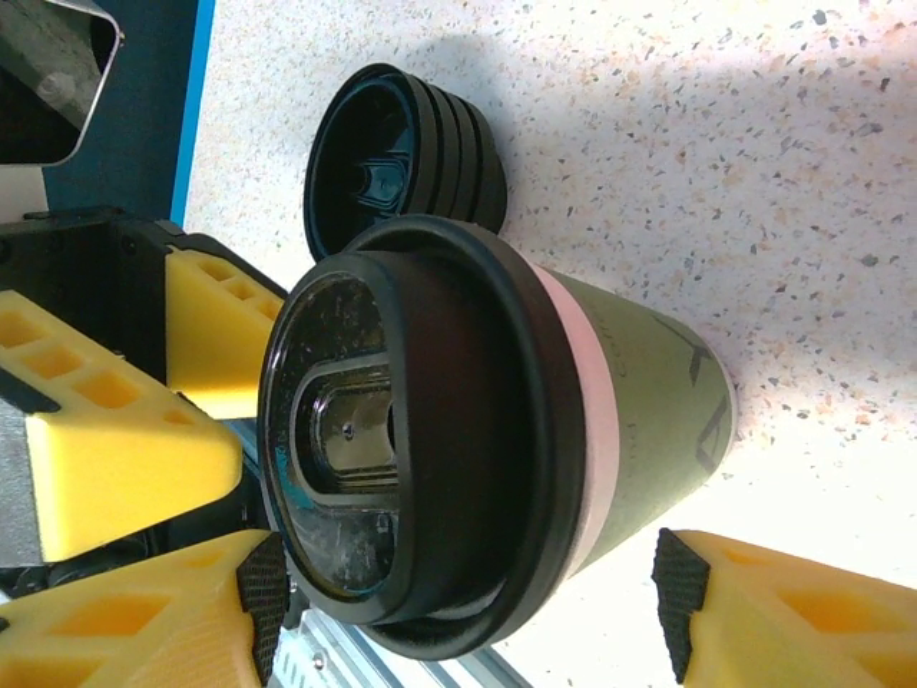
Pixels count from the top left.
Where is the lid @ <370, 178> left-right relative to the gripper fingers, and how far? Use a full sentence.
With respect to the gripper tips, the lateral displacement of the lid @ <370, 178> is 4.4 centimetres to the left.
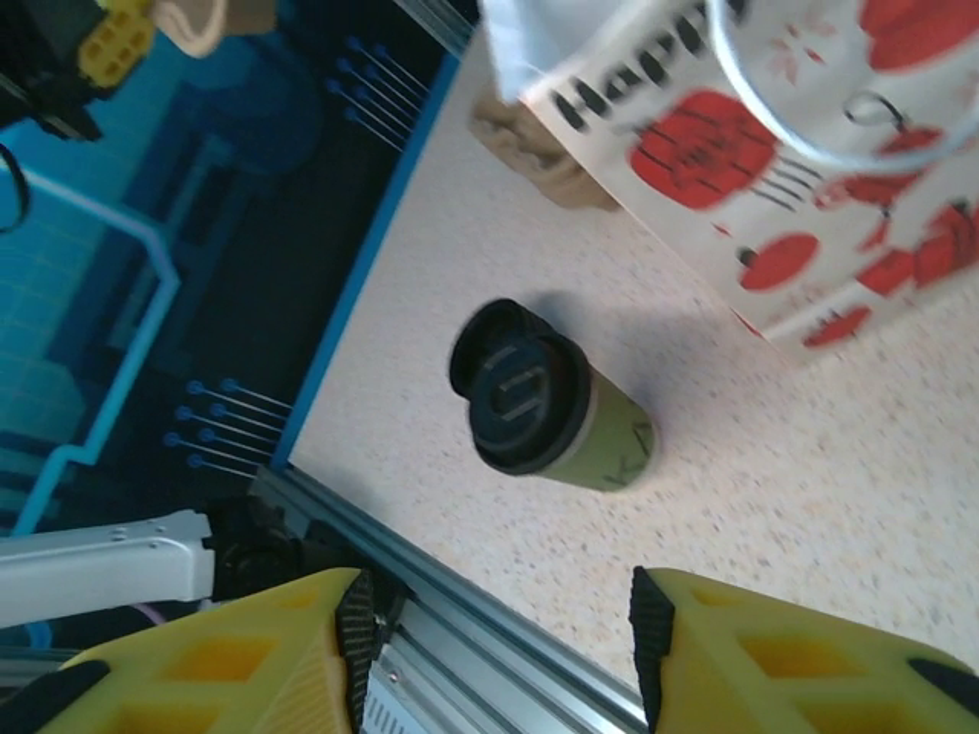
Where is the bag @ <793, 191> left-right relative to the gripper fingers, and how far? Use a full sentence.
With respect to the gripper tips, the lateral displacement of the bag @ <793, 191> is 12.0 centimetres to the right.
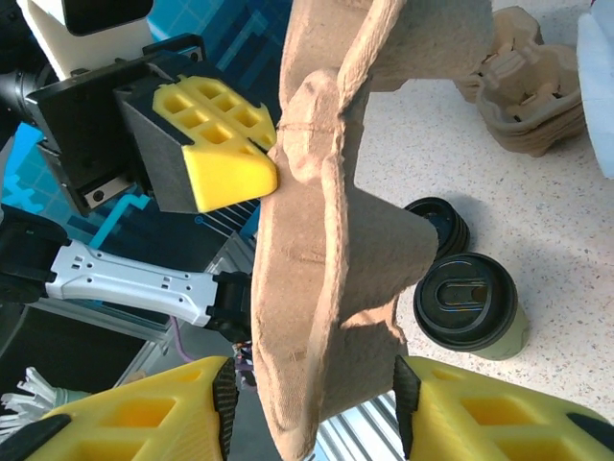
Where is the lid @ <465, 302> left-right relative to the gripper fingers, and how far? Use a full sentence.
With respect to the gripper tips, the lateral displacement of the lid @ <465, 302> is 13.1 centimetres to the right.
